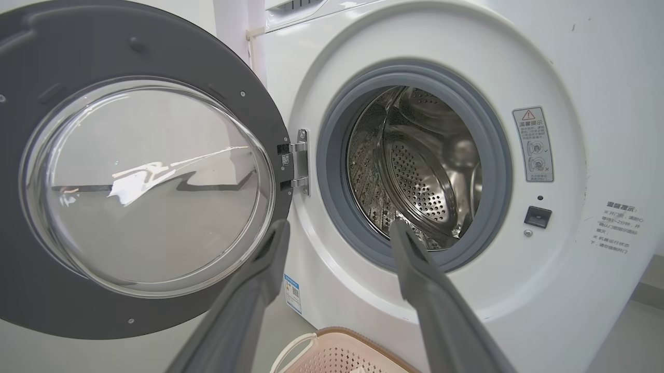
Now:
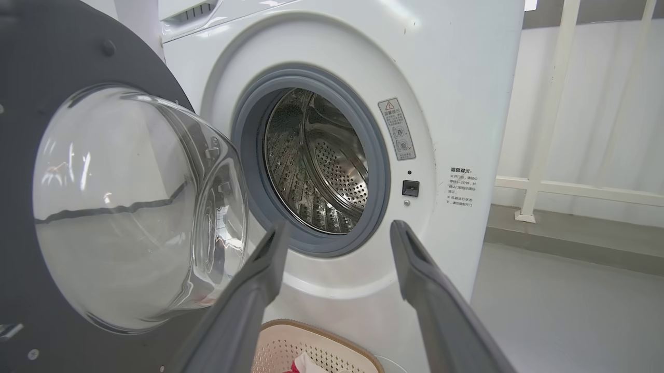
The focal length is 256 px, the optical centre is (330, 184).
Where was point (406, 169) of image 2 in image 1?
[536, 193]
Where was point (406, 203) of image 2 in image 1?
[528, 233]
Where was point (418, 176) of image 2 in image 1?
[551, 204]
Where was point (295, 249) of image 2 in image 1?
[367, 257]
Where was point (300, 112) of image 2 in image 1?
[383, 111]
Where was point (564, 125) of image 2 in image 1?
out of view
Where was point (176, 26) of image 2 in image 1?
[280, 15]
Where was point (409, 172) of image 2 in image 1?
[539, 197]
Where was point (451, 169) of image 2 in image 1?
[608, 203]
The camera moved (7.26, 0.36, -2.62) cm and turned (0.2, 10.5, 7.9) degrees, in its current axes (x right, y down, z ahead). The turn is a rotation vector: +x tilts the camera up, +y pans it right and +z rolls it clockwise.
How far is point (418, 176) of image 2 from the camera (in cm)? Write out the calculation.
Match in image 1: (551, 204)
Lens distortion: too large to triangulate
Estimated depth ≈ 33.6 cm
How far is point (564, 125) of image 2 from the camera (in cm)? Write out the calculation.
Match in image 1: out of view, so can't triangulate
Estimated depth ≈ 92.5 cm
